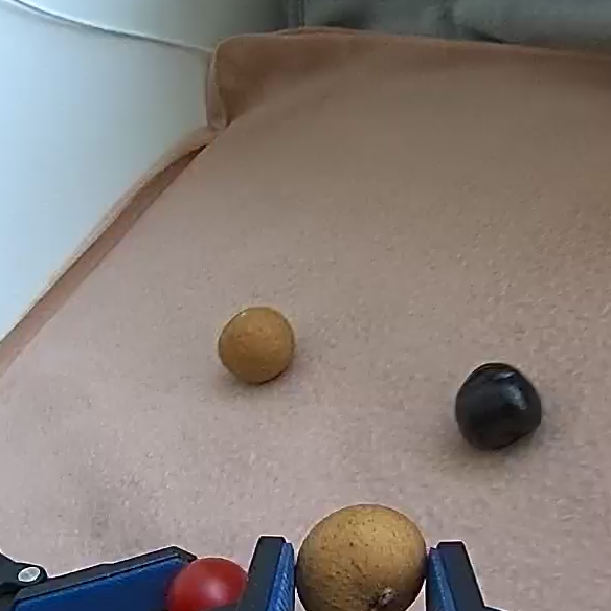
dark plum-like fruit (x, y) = (497, 405)
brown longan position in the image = (362, 583)
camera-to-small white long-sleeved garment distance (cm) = no small white long-sleeved garment in this image
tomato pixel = (208, 585)
